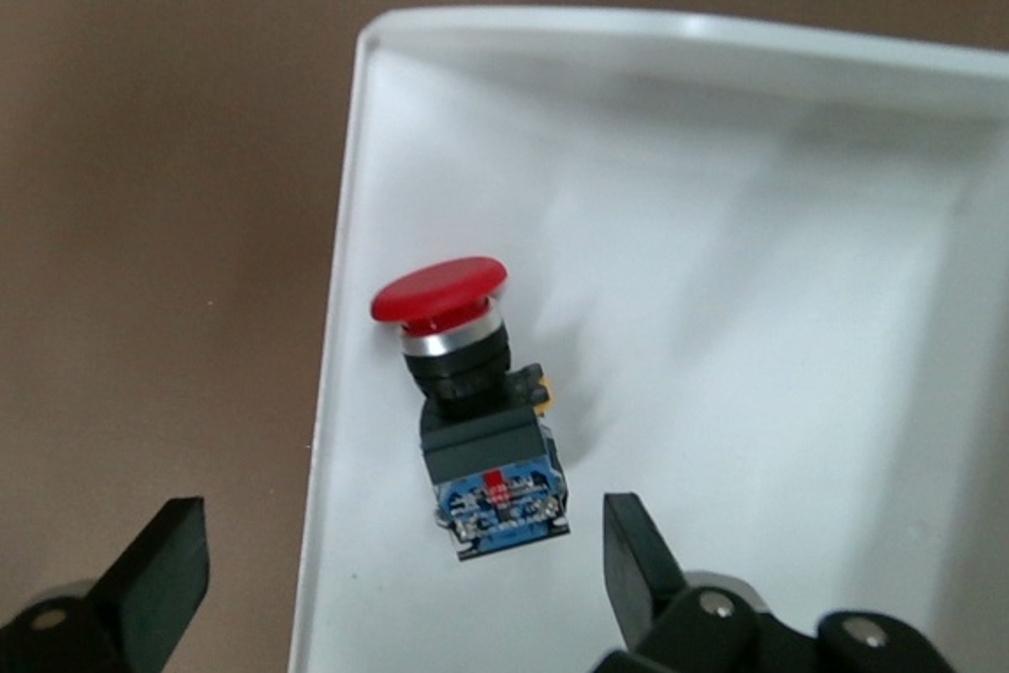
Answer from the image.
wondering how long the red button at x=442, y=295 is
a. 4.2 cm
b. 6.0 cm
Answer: a
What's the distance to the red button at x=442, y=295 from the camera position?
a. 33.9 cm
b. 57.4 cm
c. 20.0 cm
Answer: c
